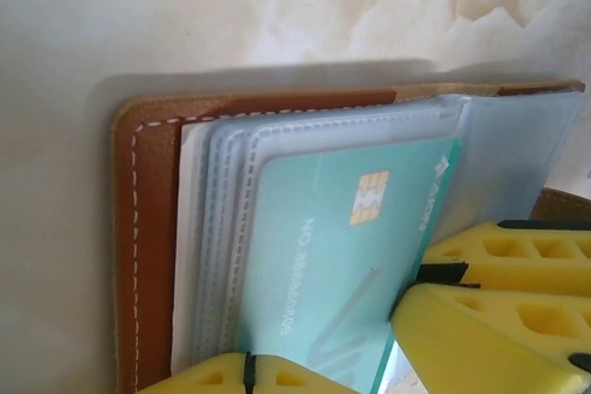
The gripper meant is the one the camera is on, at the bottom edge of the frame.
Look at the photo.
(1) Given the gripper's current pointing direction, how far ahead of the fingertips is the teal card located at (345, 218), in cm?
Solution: 1.3 cm
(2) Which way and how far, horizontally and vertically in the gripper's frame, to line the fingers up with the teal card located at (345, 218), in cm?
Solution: right: 1.9 cm, up: 2.9 cm
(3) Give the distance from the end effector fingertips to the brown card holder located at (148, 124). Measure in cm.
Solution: 5.5 cm
